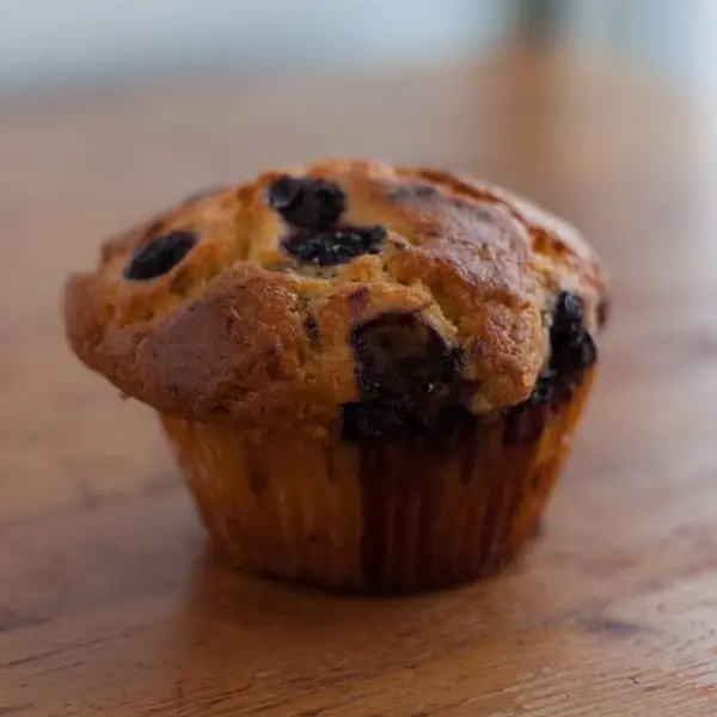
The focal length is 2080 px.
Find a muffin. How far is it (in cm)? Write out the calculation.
Location: (353, 366)
Edges: (66, 304), (577, 414)
Size in pixels = √((577 − 66)² + (414 − 304)²) = 523 px
Real size ≈ 8.0 cm
Depth = focal length × real size / size in pixels = 2080 × 8.0 / 523 = 31.8 cm
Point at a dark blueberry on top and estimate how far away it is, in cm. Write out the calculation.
Location: (402, 380)
Edges: (390, 440), (412, 314)
Size in pixels = √((412 − 390)² + (440 − 314)²) = 128 px
Real size ≈ 1.9 cm
Depth = focal length × real size / size in pixels = 2080 × 1.9 / 128 = 30.9 cm
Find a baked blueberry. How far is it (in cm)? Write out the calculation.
Location: (557, 368)
Edges: (521, 441), (581, 300)
Size in pixels = √((581 − 521)² + (441 − 300)²) = 153 px
Real size ≈ 2.4 cm
Depth = focal length × real size / size in pixels = 2080 × 2.4 / 153 = 32.6 cm
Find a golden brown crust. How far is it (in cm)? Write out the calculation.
Location: (310, 314)
Edges: (71, 334), (596, 257)
Size in pixels = √((596 − 71)² + (334 − 257)²) = 531 px
Real size ≈ 7.9 cm
Depth = focal length × real size / size in pixels = 2080 × 7.9 / 531 = 30.9 cm
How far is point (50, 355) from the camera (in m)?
0.404
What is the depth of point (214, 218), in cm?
33.0
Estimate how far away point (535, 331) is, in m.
0.314
